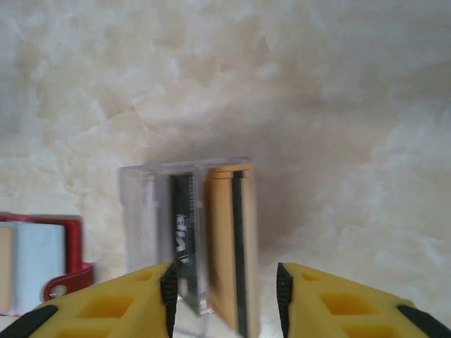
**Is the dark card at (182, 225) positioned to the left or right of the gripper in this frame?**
Left.

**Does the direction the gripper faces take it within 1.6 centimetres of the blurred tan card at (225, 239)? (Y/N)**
N.

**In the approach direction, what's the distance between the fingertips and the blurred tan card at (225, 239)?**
2.2 inches.

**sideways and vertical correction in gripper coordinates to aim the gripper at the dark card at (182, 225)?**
1.1 inches left, 1.4 inches down.

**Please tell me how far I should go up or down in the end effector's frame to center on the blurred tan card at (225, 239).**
1.2 inches down.

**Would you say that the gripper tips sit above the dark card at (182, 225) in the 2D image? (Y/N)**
N.

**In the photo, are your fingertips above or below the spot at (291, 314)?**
Above.

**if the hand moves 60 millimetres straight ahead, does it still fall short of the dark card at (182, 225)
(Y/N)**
Y.

